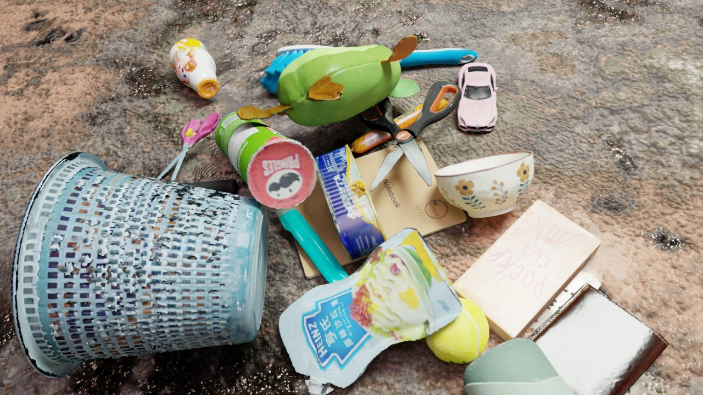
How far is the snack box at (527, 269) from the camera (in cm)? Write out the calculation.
Edges: (491, 329), (588, 231)
Real size parallel to the image plane: about 15.3 cm
Size in pixels = sqrt((588 - 491)^2 + (329 - 231)^2) = 138 px
Focal length: about 500 px
Distance = focal length * real size / size in pixels = 500 * 15.3 / 138 = 55.4 cm
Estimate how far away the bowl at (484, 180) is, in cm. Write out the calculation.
Edges: (438, 189), (534, 172)
Real size parallel to the image plane: about 11.4 cm
Size in pixels = sqrt((534 - 438)^2 + (189 - 172)^2) = 97 px
Distance = focal length * real size / size in pixels = 500 * 11.4 / 97 = 58.8 cm
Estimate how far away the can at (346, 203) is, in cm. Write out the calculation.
Edges: (328, 152), (367, 255)
Real size parallel to the image plane: about 13.2 cm
Size in pixels = sqrt((367 - 328)^2 + (255 - 152)^2) = 110 px
Distance = focal length * real size / size in pixels = 500 * 13.2 / 110 = 60.0 cm
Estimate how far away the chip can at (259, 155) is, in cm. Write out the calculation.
Edges: (215, 131), (314, 186)
Real size parallel to the image plane: about 13.5 cm
Size in pixels = sqrt((314 - 215)^2 + (186 - 131)^2) = 113 px
Distance = focal length * real size / size in pixels = 500 * 13.5 / 113 = 59.7 cm
